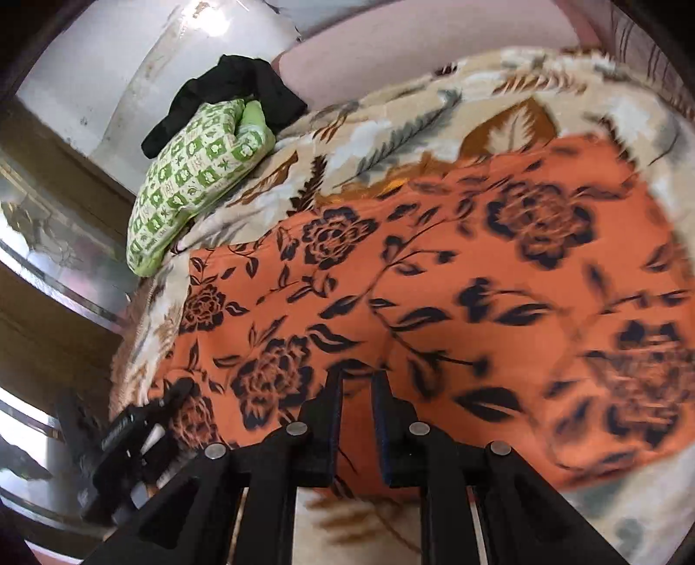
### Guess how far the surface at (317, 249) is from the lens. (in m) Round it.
0.25 m

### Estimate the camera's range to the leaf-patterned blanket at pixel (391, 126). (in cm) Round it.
32 cm

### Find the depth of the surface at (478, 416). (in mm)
112 mm

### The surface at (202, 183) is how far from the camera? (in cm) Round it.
44 cm

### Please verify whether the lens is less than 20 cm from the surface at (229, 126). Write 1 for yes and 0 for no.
0

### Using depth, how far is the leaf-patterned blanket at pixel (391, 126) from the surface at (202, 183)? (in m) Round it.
0.38 m

